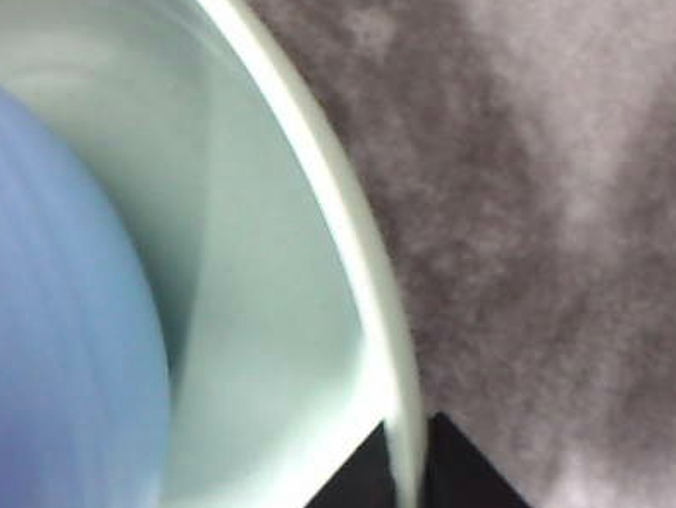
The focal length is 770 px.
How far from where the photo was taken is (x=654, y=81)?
9.8cm

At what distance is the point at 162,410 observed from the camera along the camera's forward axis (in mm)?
128

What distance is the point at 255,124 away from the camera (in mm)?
123

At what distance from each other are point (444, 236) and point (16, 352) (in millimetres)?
61

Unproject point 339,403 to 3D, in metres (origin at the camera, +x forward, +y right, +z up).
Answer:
(0.125, 0.000, -0.024)

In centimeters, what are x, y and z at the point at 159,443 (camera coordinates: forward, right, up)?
(12.6, -2.8, -3.0)

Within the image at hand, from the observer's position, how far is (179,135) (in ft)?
0.431

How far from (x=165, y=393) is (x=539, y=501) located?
63mm

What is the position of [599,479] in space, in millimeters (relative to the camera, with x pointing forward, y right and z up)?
(113, 39, -34)

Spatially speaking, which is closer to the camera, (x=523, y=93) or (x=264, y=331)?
(x=523, y=93)

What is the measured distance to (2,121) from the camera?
11.3cm

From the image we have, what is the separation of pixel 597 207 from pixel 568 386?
27 millimetres

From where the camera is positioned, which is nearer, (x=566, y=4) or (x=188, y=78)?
(x=566, y=4)

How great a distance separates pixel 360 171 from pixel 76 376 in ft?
0.169

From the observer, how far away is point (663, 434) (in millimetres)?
106

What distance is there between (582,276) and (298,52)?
0.190 feet

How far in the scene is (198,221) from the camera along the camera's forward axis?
133mm

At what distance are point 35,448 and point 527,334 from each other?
6.8 centimetres

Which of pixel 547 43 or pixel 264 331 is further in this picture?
pixel 264 331

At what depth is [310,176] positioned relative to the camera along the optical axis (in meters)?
0.096

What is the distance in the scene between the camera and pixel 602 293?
10.8 cm
